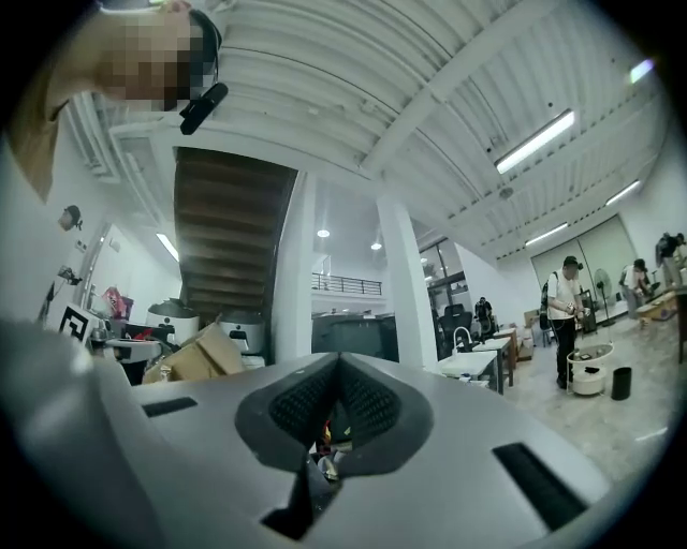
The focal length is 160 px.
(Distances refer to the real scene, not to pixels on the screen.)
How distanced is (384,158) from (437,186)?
1040mm

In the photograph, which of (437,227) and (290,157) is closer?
(290,157)

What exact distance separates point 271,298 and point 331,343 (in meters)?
1.798

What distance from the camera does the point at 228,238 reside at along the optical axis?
179.0 cm

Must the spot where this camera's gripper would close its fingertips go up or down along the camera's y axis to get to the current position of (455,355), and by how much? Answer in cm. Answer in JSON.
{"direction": "down", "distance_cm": 85.5}

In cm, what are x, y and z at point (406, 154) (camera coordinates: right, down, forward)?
(73.5, -137.2, 155.9)

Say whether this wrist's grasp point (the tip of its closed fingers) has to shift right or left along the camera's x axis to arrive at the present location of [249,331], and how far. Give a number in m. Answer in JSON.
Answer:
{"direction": "left", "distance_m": 0.938}

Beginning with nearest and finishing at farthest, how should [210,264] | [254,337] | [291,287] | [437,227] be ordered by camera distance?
[291,287]
[254,337]
[210,264]
[437,227]

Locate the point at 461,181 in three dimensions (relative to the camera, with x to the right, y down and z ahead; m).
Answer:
(1.680, -1.308, 1.823)

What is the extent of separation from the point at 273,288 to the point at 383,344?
1941 millimetres

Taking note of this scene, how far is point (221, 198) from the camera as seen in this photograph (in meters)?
1.524

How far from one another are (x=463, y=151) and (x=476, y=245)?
2701mm

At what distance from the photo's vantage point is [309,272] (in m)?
1.133

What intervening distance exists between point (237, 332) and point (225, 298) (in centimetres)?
118.1

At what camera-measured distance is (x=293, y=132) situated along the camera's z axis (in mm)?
1251

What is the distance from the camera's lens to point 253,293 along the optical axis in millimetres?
2364

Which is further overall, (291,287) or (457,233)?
(457,233)

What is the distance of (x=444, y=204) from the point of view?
7.439ft

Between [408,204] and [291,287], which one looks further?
[408,204]

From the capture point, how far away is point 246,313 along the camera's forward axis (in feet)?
5.195

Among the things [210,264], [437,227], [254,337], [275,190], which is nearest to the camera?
[254,337]

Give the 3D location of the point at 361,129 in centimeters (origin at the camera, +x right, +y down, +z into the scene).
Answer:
(18.8, -145.7, 131.2)

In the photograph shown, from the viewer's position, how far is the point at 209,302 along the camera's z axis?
7.034ft

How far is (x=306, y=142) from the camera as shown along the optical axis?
129.5 cm

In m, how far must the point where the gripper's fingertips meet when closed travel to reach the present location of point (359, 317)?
1.147

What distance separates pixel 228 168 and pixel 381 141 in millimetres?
1633

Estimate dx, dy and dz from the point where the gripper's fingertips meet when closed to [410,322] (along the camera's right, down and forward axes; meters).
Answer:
(0.560, 0.341, 1.128)
